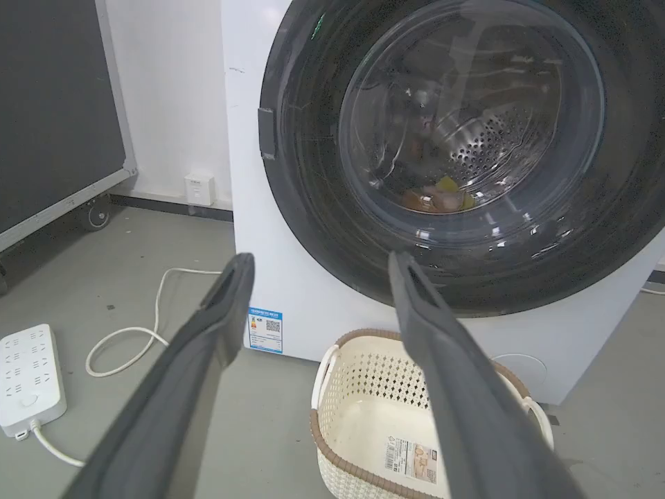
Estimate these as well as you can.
(1) camera to the door at <301, 207> distance pls
(A) 47.3 cm
(B) 72.5 cm
Solution: (A) 47.3 cm
(2) Which is the closer of the two, the machine at <246, 104> or pixel <286, 40>?
(A) pixel <286, 40>
(B) the machine at <246, 104>
Solution: (A) pixel <286, 40>
(3) Estimate the camera's range to pixel <301, 109>.
(A) 41.5 cm
(B) 122.2 cm
(C) 85.2 cm
(D) 59.4 cm
Solution: (A) 41.5 cm
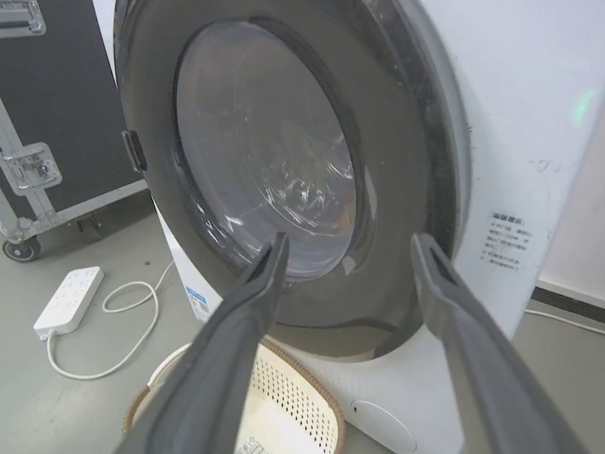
(4) camera to pixel <207, 217> distance pls
(A) 153.5 cm
(B) 88.1 cm
(C) 50.6 cm
Solution: (C) 50.6 cm
(5) Which is the closer of the two, pixel <230, 153> or the door at <392, 188>?
(A) pixel <230, 153>
(B) the door at <392, 188>
Solution: (B) the door at <392, 188>
(6) Estimate the camera's range to pixel <578, 119>.
(A) 16.5 cm
(B) 10.4 cm
Solution: (A) 16.5 cm
